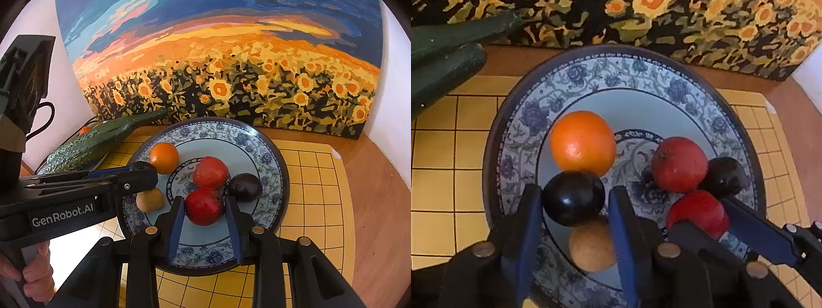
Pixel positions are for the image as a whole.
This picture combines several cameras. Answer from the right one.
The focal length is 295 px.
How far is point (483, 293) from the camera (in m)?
0.065
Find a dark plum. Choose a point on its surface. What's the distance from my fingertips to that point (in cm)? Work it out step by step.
Where the fingertips would meet: pixel (572, 193), depth ≈ 13.1 cm
Dark plum: pixel (573, 198), depth ≈ 11.2 cm
Forward = object depth - fingertip depth = 11.2 - 13.1 = -1.9 cm
Right of the fingertips ≈ 0.0 cm
Down from the fingertips ≈ -0.3 cm
Distance = sqrt(forward^2 + right^2 + down^2) = sqrt((-1.9)^2 + 0.0^2 + (-0.3)^2) = 1.9 cm
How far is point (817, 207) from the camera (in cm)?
20.7
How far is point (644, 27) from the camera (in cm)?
19.5
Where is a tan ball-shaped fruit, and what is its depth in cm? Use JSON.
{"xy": [592, 246], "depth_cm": 11.8}
